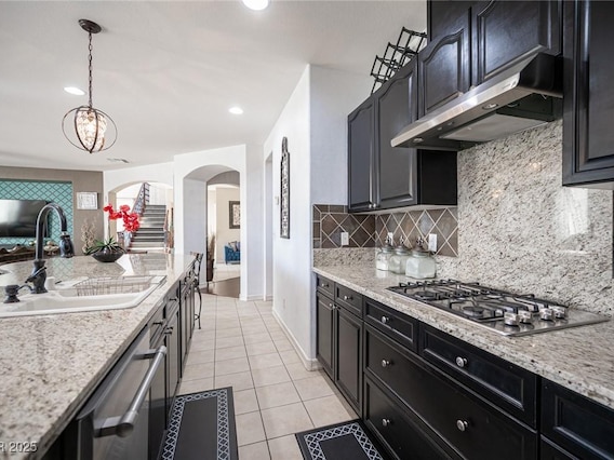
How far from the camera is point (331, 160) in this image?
9.17 feet

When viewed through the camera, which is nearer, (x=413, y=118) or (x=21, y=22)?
(x=413, y=118)

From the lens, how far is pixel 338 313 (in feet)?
7.10

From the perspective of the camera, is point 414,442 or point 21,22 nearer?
point 414,442

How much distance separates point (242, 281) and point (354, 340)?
3.72 m

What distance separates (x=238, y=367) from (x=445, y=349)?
2.13 metres

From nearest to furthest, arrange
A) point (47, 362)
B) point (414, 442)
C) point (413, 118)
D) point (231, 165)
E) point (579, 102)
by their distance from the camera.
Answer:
1. point (47, 362)
2. point (579, 102)
3. point (414, 442)
4. point (413, 118)
5. point (231, 165)

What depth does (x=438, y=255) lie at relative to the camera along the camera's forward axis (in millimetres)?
2079

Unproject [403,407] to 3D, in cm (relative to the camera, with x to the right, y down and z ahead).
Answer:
(45, 82, 140)

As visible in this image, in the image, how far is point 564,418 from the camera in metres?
0.73

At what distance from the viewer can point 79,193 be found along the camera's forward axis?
774 centimetres

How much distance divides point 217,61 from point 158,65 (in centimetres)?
55

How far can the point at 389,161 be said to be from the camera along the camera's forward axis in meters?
2.12

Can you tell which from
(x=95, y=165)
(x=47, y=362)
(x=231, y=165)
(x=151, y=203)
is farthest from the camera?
(x=151, y=203)

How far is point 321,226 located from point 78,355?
2.08 metres

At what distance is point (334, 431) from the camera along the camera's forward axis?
73.3 inches

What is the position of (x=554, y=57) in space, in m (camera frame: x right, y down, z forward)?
(0.84, -0.59, 1.01)

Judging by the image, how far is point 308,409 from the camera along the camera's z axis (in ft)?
6.89

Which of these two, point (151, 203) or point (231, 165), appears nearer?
point (231, 165)

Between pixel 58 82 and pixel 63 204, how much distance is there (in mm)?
5726

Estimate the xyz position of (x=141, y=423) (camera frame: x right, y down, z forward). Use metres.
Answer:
(-0.59, 0.69, 1.13)

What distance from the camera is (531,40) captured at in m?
1.09

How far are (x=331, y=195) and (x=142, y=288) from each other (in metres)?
1.68
